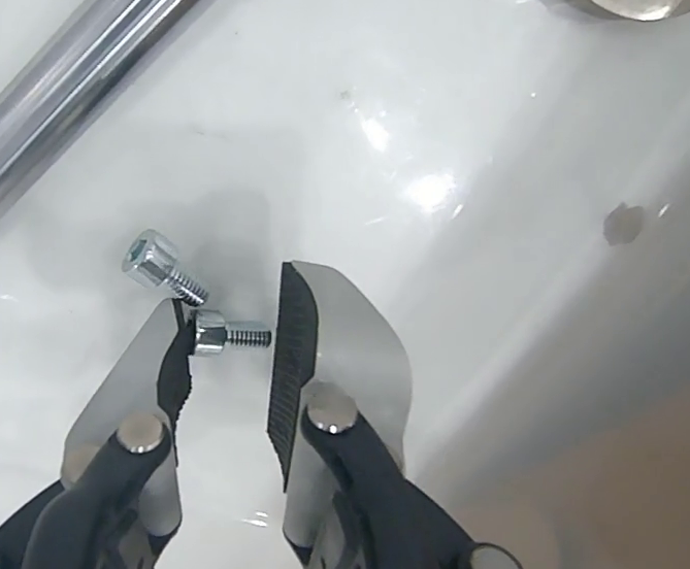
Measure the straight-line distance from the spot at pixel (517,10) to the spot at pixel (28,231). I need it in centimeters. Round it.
13 cm
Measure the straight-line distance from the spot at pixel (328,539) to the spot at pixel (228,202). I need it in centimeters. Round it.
8 cm
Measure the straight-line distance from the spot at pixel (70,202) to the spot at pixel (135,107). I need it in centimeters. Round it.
3 cm
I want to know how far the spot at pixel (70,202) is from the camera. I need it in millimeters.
115 mm
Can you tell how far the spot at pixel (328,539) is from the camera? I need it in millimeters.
79 mm
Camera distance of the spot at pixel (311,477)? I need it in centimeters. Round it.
8 cm
